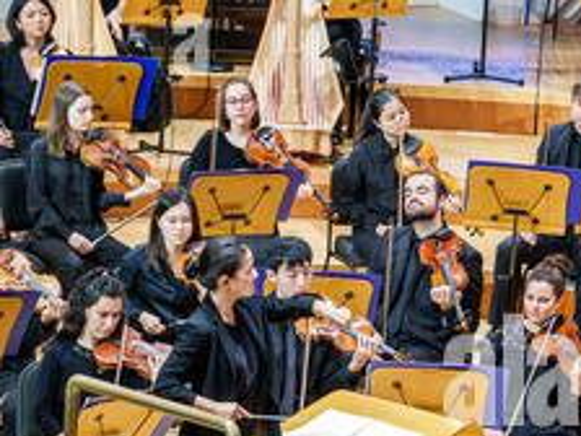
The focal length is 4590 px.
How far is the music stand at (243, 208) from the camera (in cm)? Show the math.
Edges: (186, 191), (298, 189)
True size ≈ 39.3 cm
Size in pixels = sqrt((298 - 186)^2 + (191 - 189)^2) = 112 px
Distance = focal length * true size / size in pixels = 4590 * 39.3 / 112 = 1610.6 cm
